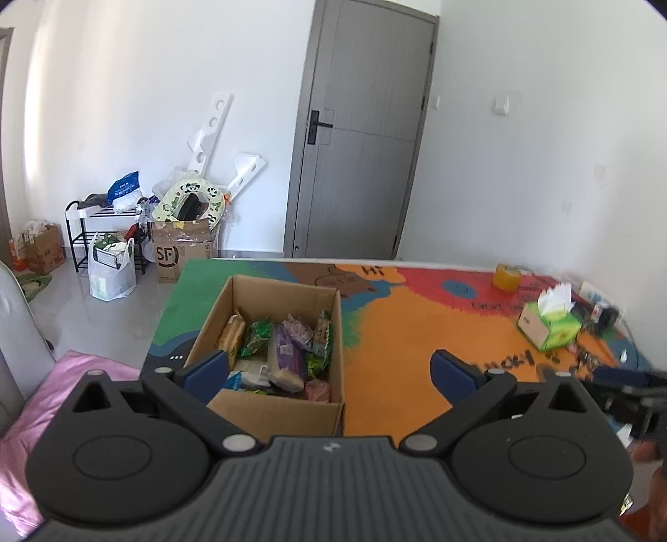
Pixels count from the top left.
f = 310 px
Prompt: camera to the colourful table mat at (400, 334) longer than camera to the surface at (158, 297)? (Y/N)
Response: N.

Prompt: Compute the depth of the grey door at (367, 137) in camera coordinates. (in m)
Response: 1.91 m.

Prompt: is the open cardboard box at (254, 411) further away than 0.14 m from cam
(Y/N)
Response: Y.

Prompt: Give me the range from the camera to the surface at (445, 214). (in m)
Response: 1.71 m.

Prompt: how much farther is the surface at (350, 177) compared to the surface at (327, 308)
(in m)
Response: 1.59 m.

Prompt: The surface at (354, 161) or the surface at (486, 175): which one is nearer the camera?
Response: The surface at (486, 175).

Prompt: Estimate depth: the surface at (151, 67). (in m)
Response: 1.37 m.

